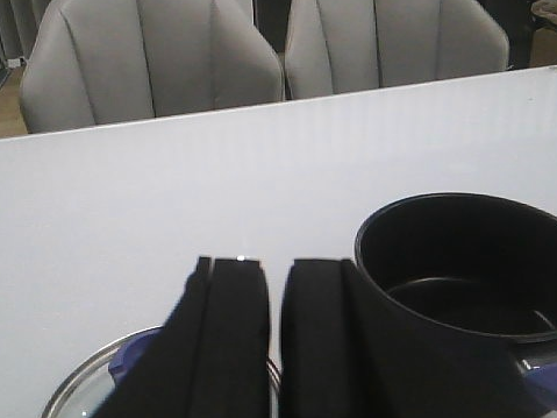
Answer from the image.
Question: What is the range offset of the pot at pixel 485,273 behind the point at 342,290?
Answer: roughly 38.9 centimetres

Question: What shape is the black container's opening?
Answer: Its opening is round.

Question: Taking the point at 172,390 as the reference, how far behind it is the point at 480,218 in depth?
Answer: roughly 40.2 centimetres

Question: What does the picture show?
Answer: Black gripper fingers reach over a white table holding a black pot-like container and a round, shiny item with a blue part, with grey padded chairs behind.

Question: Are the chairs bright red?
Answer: No, they're grey.

